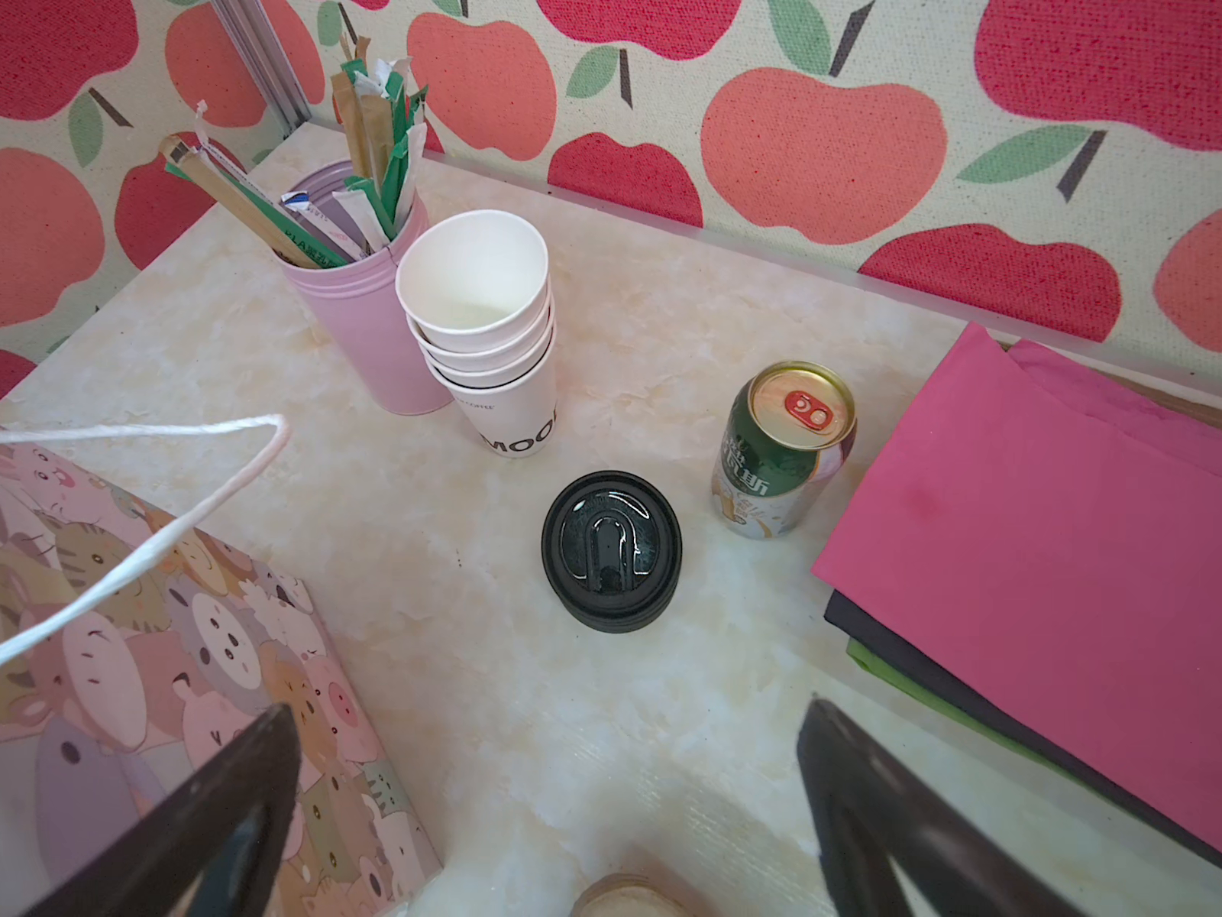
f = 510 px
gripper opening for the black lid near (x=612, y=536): 86 millimetres
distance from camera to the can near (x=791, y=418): 275 millimetres
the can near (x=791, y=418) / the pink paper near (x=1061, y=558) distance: 166 millimetres
